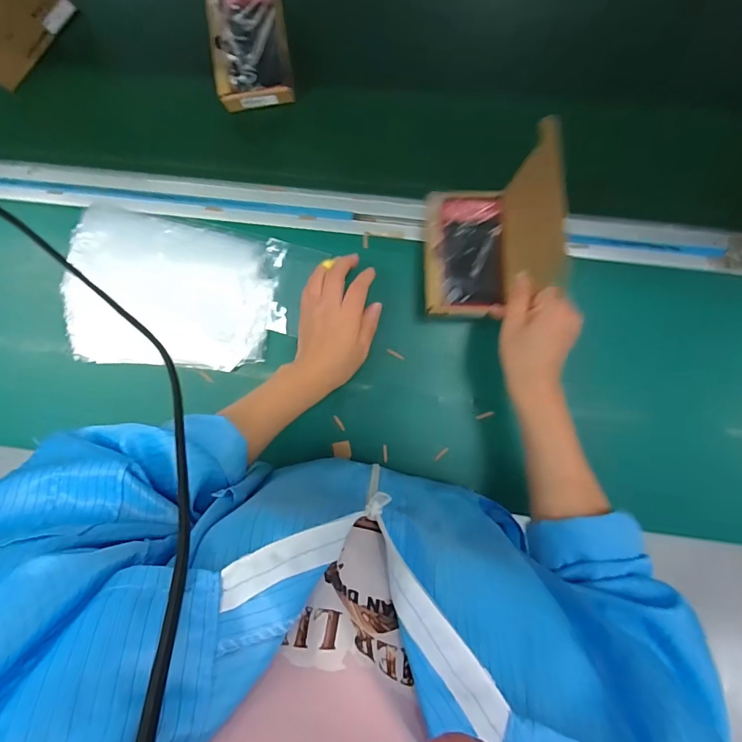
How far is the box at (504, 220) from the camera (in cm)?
41.7
